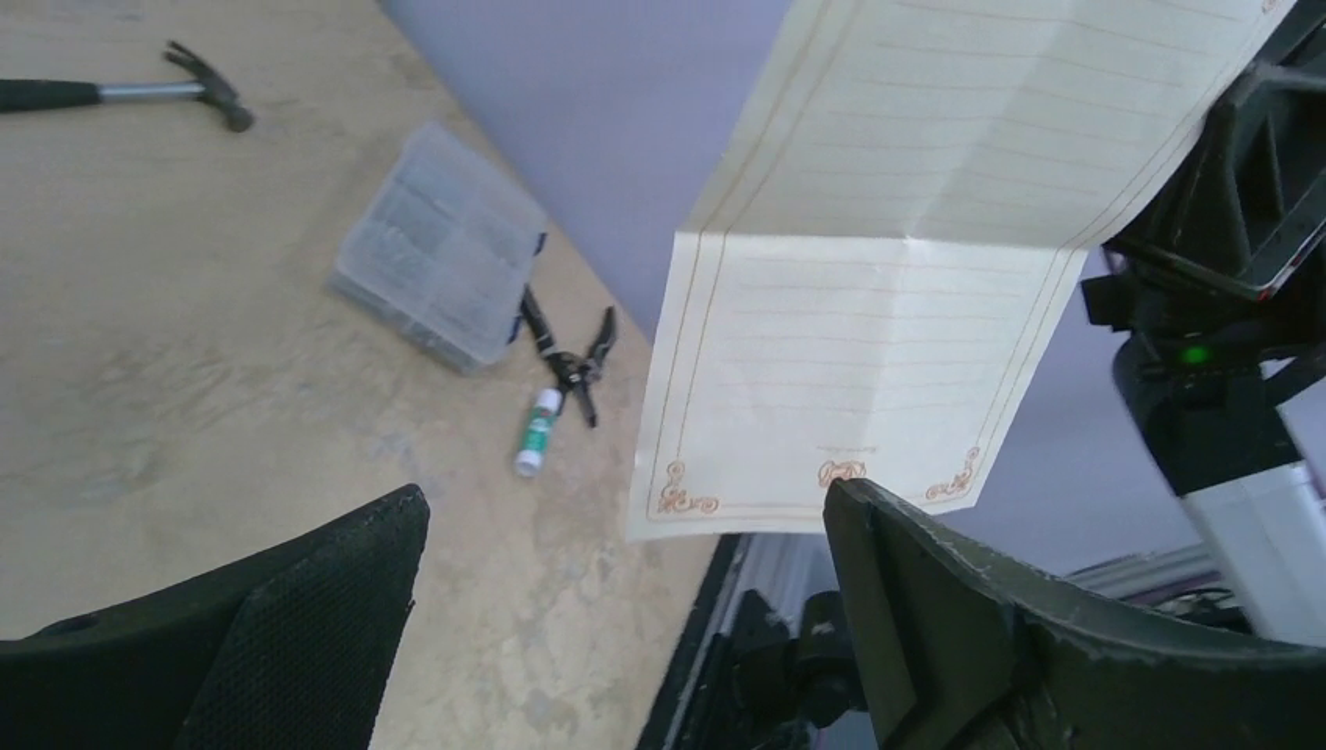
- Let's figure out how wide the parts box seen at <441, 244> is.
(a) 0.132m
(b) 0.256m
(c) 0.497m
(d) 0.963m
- a
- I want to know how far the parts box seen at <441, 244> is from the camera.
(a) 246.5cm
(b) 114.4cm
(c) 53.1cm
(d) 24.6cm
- c
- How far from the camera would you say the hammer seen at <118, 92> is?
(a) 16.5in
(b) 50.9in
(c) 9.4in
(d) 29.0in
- a
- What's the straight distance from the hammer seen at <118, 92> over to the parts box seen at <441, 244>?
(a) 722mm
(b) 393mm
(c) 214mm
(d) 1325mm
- c
